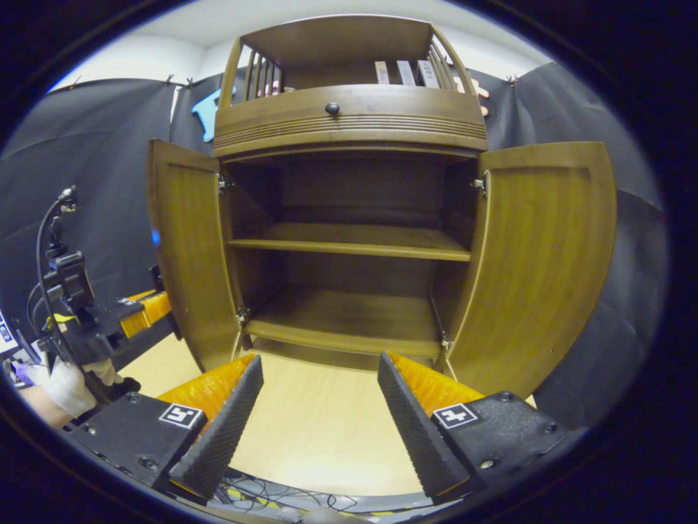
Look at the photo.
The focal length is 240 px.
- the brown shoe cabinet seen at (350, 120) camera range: 0.34 metres.
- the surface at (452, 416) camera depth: 0.07 metres.
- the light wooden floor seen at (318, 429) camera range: 0.38 metres.
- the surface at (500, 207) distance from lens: 0.31 metres.
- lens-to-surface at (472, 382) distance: 0.34 metres.
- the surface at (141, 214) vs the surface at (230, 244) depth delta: 0.22 metres.
